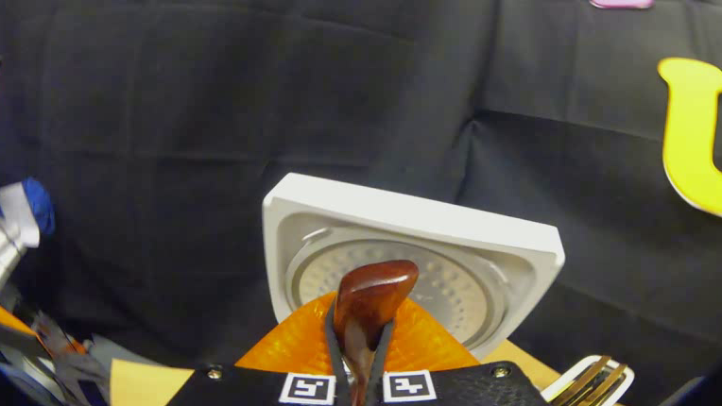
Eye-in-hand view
Q: Check if the dark brown wooden spoon seen at 368,300 is closer to camera than the spot at 586,153. True or false?
A: true
Q: How far does the spot at 371,43 lie from the point of view of this shot (cm)? Spell it out.
A: sixty-eight centimetres
Q: distance from camera to the spot at 163,341 (cm)? Spell it out.
A: seventy-four centimetres
Q: Of the spot at 360,296 and the spot at 453,187, which sits deeper in the scene?
A: the spot at 453,187
Q: camera to the spot at 238,78 distance pls
I need it in cm. Spell it out.
A: sixty centimetres
